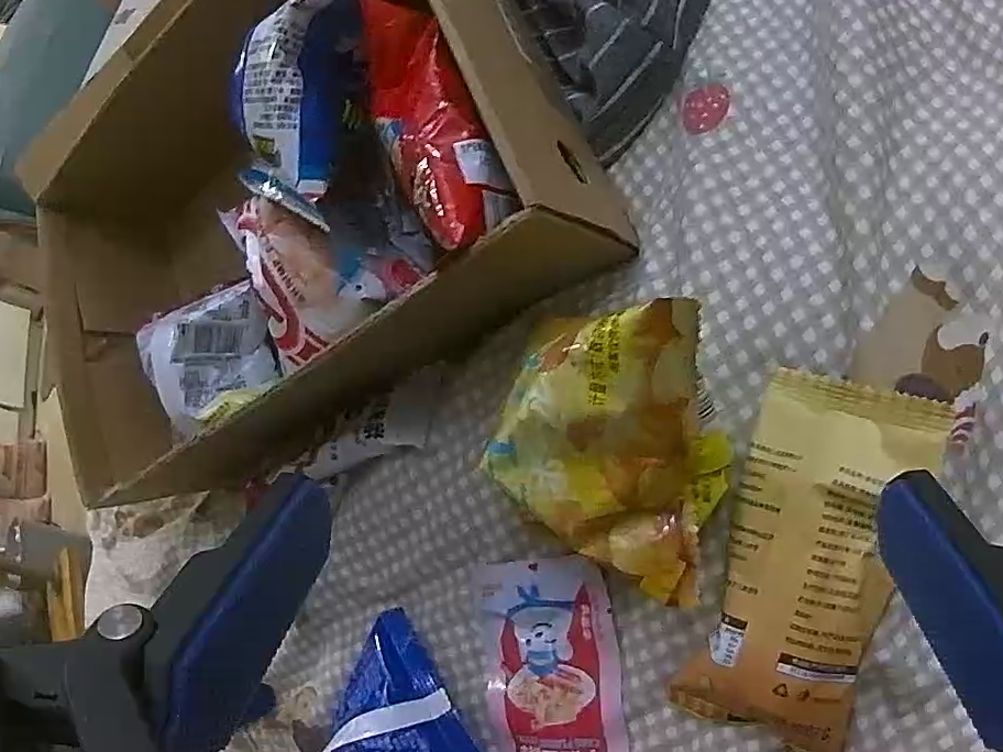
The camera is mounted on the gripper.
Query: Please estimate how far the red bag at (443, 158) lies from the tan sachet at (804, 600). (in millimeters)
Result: Looks like 158 millimeters.
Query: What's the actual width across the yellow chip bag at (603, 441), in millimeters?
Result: 64 millimeters, roughly.
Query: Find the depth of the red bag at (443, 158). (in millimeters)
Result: The red bag at (443, 158) sits about 188 millimeters away.
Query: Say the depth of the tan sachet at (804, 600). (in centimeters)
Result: The depth is 16.0 centimeters.
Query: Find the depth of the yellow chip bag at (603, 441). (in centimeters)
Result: Close to 16.9 centimeters.
